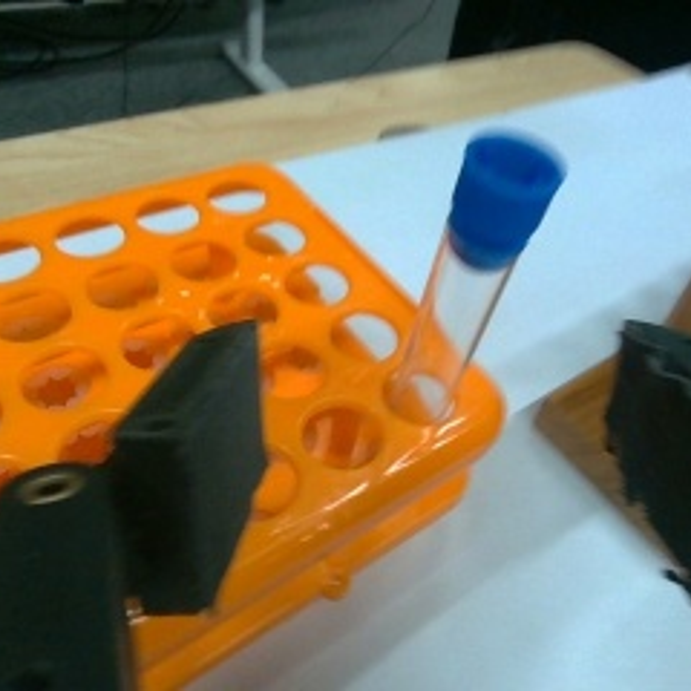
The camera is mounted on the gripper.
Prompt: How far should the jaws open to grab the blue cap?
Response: Approximately 0.014 m

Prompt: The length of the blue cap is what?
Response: Approximately 0.021 m

